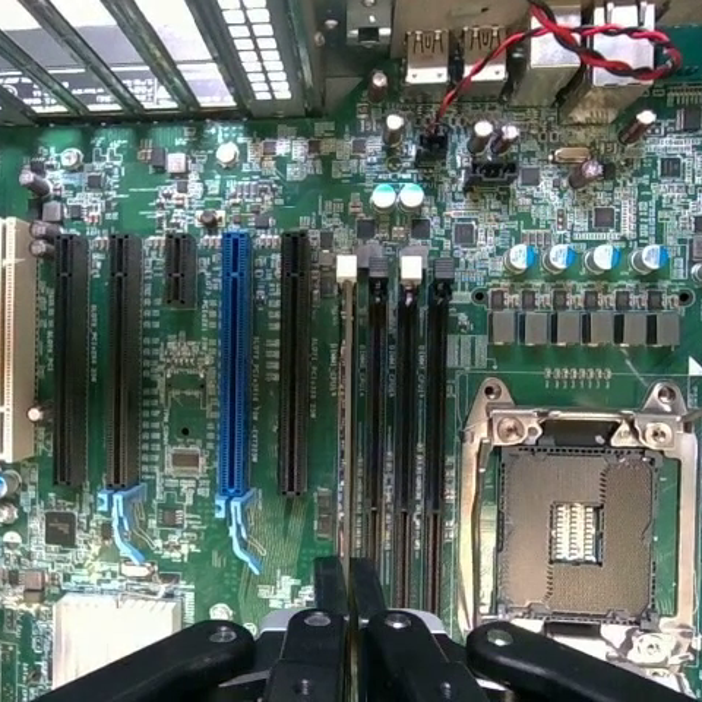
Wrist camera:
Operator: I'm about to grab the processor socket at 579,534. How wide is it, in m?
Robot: 0.049
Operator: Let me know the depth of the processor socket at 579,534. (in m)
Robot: 0.193
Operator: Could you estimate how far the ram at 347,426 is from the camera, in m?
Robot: 0.198
